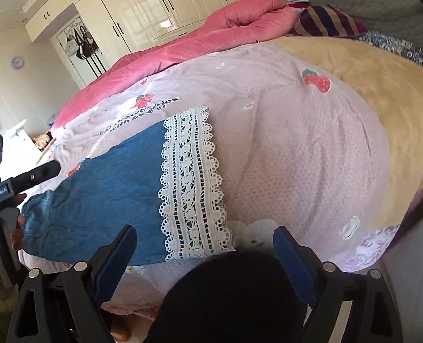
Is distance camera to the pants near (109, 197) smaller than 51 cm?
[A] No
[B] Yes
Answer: B
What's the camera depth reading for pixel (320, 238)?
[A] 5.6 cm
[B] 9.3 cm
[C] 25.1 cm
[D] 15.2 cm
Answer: D
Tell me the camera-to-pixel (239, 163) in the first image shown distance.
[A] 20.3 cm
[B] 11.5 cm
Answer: A
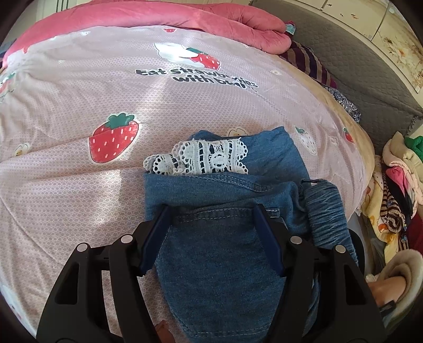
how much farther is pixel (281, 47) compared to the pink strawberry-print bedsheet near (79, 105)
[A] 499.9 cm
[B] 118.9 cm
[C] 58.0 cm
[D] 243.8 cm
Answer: C
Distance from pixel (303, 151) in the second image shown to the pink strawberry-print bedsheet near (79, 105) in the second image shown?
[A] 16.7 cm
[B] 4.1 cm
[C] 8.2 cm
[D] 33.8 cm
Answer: D
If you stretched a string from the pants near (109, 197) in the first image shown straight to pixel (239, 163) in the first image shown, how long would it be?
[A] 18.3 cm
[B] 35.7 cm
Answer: A
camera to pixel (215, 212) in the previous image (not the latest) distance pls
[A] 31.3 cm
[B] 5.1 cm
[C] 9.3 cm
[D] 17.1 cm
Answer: D
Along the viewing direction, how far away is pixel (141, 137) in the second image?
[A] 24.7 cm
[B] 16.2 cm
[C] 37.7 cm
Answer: B
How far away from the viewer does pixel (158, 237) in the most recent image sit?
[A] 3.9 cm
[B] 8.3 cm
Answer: B
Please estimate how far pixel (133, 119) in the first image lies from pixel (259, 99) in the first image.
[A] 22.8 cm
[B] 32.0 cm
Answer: B
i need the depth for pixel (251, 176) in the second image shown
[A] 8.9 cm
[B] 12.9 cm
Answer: B
